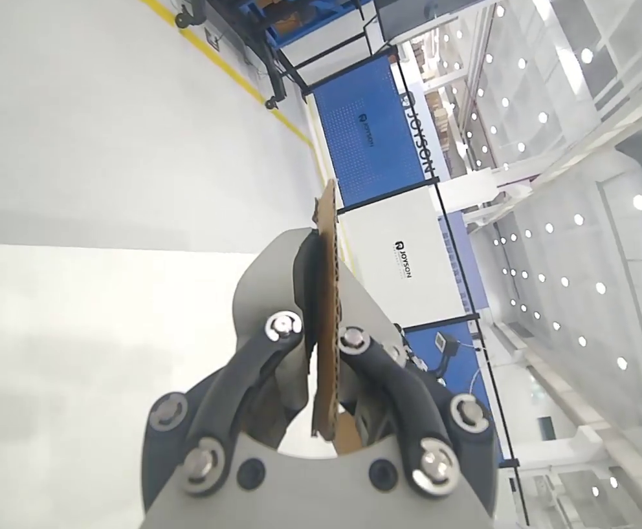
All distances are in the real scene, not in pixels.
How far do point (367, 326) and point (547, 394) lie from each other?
22.338ft

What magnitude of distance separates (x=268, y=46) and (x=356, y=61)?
4.799 feet

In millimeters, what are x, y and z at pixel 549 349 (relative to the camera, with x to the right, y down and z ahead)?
(4475, 1666, 5909)

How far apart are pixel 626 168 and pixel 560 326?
3207mm

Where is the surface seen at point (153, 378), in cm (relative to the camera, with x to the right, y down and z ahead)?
(-19.1, 13.0, 34.9)

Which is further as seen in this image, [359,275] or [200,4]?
[359,275]

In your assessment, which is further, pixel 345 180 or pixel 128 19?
pixel 345 180

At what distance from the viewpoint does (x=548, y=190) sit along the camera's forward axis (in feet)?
17.95

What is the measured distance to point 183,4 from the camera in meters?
1.71

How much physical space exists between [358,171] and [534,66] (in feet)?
11.68

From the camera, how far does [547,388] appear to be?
17.515ft

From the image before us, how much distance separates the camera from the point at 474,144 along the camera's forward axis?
19.449 ft

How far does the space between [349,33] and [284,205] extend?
190.0 centimetres

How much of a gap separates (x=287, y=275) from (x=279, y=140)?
272.0 centimetres

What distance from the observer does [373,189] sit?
3412mm

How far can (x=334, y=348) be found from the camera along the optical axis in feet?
0.30

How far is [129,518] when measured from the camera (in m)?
0.28

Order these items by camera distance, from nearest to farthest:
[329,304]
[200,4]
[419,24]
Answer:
1. [329,304]
2. [200,4]
3. [419,24]

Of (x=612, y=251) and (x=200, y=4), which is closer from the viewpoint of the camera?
(x=200, y=4)

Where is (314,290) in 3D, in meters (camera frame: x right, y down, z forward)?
(-0.002, 0.010, 0.118)

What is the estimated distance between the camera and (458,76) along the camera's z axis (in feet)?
16.70

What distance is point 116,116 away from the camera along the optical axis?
3.655 feet

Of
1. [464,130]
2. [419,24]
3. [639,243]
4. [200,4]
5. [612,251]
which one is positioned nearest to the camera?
[200,4]
